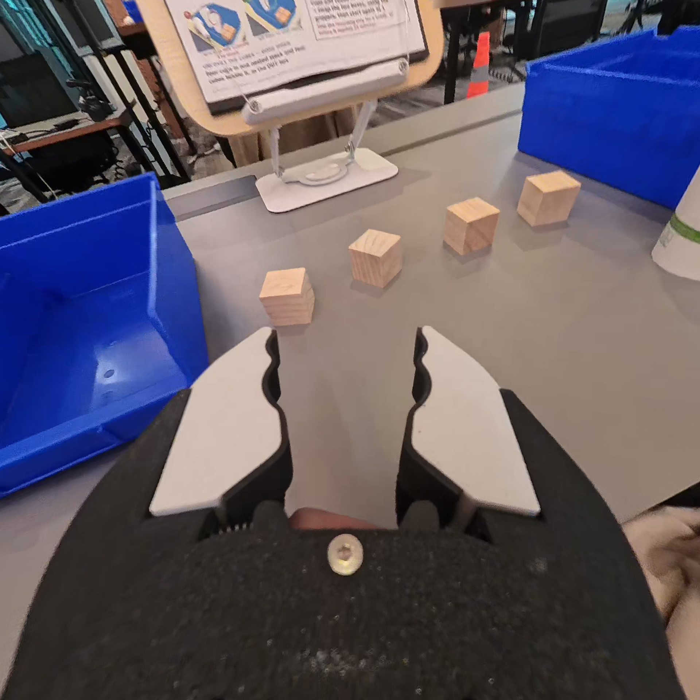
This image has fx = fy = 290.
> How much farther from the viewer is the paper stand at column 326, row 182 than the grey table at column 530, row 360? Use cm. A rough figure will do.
26
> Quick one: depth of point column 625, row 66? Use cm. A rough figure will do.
43
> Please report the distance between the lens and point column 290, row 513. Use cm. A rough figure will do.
18
